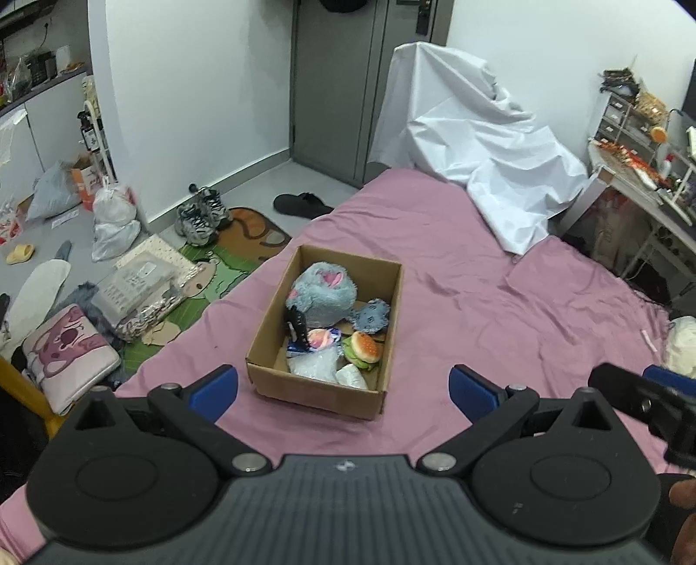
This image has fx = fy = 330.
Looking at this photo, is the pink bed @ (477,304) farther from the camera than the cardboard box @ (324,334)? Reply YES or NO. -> YES
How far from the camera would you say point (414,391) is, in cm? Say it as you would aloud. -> forty-one centimetres
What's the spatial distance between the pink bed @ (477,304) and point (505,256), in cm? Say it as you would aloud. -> seventeen centimetres
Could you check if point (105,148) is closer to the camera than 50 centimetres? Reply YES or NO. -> NO
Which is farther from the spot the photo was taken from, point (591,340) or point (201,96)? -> point (201,96)
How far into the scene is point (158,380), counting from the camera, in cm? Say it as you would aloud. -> thirty-eight centimetres
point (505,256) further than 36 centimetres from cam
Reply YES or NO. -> YES
